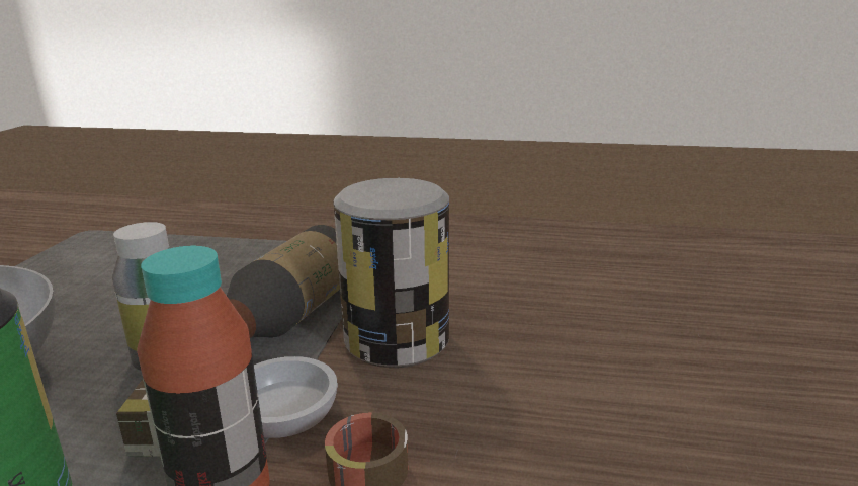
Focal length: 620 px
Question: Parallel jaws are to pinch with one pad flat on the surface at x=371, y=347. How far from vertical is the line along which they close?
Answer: approx. 90°

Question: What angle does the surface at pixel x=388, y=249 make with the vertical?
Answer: approx. 0°

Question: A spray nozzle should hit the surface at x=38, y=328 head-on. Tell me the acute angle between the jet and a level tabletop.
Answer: approx. 9°

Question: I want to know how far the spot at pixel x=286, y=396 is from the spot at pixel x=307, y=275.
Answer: approx. 95 millimetres

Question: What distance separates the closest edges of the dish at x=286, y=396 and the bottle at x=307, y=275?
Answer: approx. 21 millimetres

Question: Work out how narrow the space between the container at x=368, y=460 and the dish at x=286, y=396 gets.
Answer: approx. 22 millimetres

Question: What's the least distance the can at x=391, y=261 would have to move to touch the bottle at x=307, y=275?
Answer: approx. 25 millimetres

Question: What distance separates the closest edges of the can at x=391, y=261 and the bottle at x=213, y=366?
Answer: approx. 101 millimetres

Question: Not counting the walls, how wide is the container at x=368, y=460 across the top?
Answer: approx. 33 millimetres

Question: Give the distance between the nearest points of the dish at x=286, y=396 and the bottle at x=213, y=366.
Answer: approx. 11 millimetres

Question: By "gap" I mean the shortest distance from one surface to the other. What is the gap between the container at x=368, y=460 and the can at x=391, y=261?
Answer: approx. 68 millimetres

